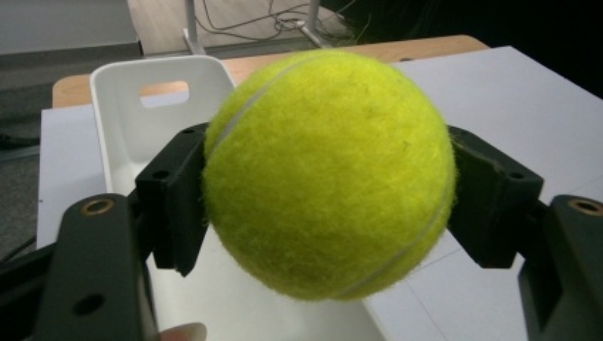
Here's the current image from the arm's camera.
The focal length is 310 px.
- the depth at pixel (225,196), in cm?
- 8.1 centimeters.
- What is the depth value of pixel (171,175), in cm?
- 7.5 centimeters.
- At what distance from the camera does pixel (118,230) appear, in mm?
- 64 millimeters.
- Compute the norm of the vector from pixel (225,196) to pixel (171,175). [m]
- 0.014 meters.
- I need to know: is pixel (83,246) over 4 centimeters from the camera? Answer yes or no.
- Yes.
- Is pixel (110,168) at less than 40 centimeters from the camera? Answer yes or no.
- Yes.
